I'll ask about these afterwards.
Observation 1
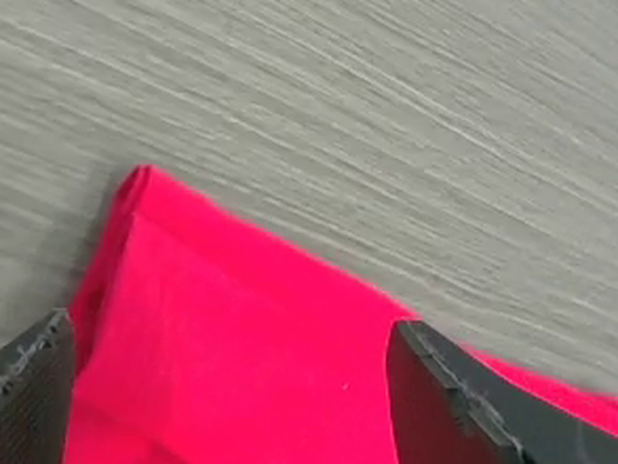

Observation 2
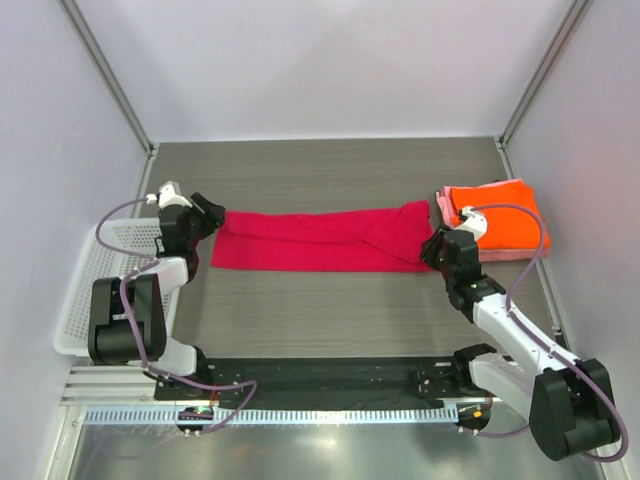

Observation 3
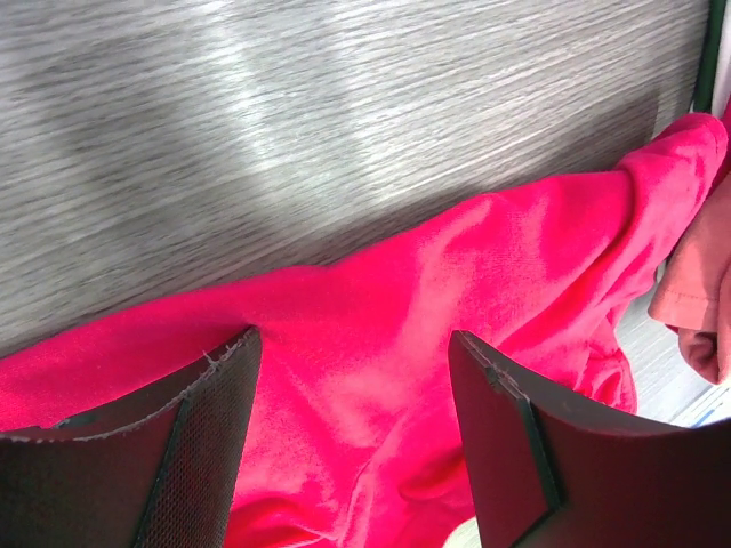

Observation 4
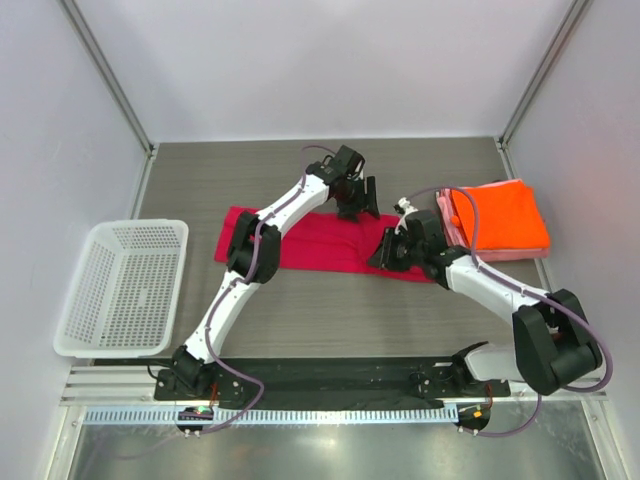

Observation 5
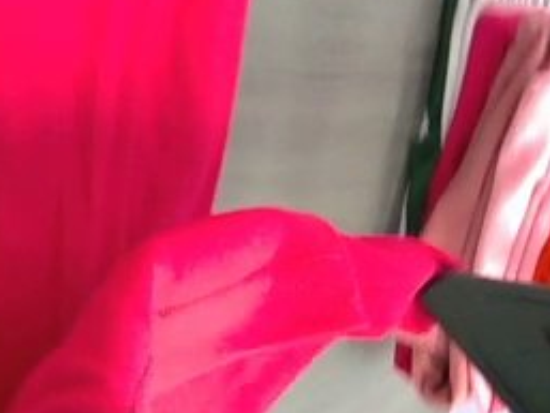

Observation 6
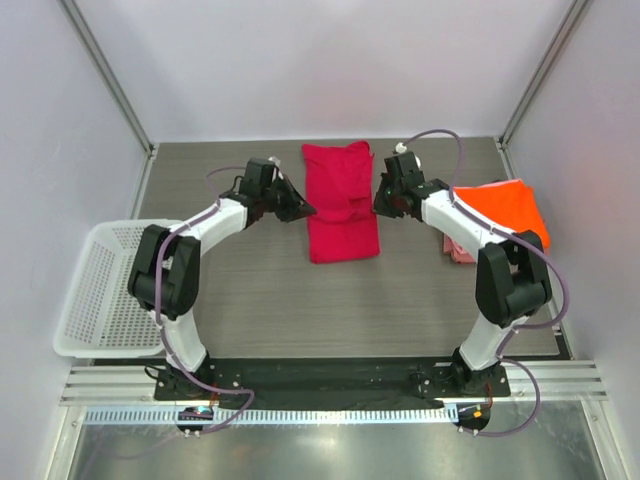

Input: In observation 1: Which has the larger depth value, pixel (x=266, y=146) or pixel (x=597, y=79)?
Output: pixel (x=597, y=79)
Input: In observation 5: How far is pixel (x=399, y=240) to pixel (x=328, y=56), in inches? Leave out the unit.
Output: 5.6
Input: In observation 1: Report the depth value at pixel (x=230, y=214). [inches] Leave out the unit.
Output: 10.4
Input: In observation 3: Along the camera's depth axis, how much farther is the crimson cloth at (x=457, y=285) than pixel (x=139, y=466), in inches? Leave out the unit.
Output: 4.2
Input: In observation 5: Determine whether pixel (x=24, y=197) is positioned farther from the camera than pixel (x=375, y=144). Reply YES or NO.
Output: NO
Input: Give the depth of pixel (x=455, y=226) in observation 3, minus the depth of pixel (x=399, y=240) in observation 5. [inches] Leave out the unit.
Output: -4.3
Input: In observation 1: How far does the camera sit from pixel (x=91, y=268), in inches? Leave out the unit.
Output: 9.0
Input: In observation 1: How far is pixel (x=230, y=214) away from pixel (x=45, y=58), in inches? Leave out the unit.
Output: 2.9
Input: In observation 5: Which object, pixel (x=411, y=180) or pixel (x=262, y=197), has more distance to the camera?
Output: pixel (x=411, y=180)
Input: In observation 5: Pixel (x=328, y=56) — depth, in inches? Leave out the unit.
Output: 15.4
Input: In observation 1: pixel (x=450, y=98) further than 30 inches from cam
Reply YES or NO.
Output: NO
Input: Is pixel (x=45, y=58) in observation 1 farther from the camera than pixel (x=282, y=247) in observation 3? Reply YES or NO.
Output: YES
